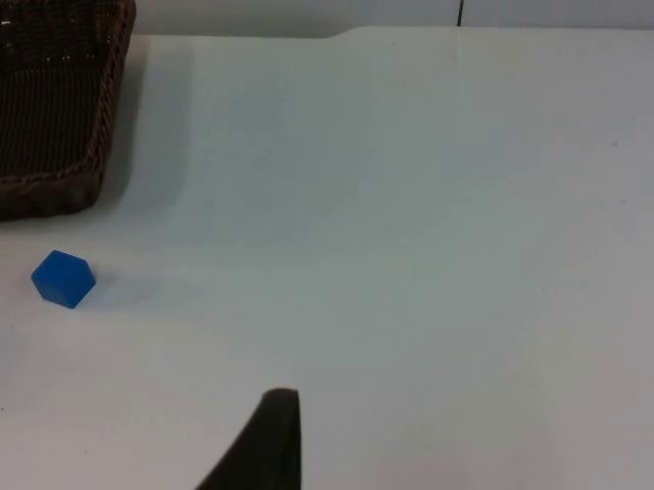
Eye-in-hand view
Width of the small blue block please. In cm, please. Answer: 4.1
